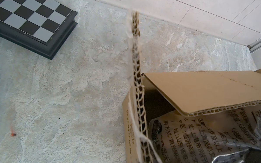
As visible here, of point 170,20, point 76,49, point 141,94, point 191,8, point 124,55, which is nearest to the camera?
point 141,94

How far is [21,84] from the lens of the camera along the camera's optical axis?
1.069ft

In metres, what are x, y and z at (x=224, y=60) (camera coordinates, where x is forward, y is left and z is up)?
(0.576, -0.403, 0.084)

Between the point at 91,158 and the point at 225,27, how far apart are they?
695mm

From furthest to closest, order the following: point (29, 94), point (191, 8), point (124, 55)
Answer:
1. point (191, 8)
2. point (124, 55)
3. point (29, 94)

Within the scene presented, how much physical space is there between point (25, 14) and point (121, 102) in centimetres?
27.5

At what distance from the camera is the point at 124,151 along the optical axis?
33.1 cm

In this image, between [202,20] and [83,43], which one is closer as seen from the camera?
[83,43]

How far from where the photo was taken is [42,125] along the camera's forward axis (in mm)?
308

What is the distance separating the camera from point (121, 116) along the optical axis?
1.178 feet

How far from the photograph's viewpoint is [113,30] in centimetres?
45.2

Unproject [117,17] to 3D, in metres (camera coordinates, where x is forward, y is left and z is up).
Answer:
(0.478, 0.039, 0.191)

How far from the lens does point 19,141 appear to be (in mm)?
288

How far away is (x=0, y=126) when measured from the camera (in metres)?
0.29

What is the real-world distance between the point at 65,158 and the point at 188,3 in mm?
568

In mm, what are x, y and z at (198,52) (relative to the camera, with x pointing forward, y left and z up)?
(540, -264, 105)

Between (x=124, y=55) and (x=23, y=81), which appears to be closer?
(x=23, y=81)

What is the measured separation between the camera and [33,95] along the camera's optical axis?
1.064 ft

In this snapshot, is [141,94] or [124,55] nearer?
[141,94]

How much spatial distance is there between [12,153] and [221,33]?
2.632ft

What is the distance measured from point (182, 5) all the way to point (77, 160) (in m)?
0.55

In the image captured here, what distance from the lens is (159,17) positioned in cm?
56.2

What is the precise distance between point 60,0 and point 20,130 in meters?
0.33
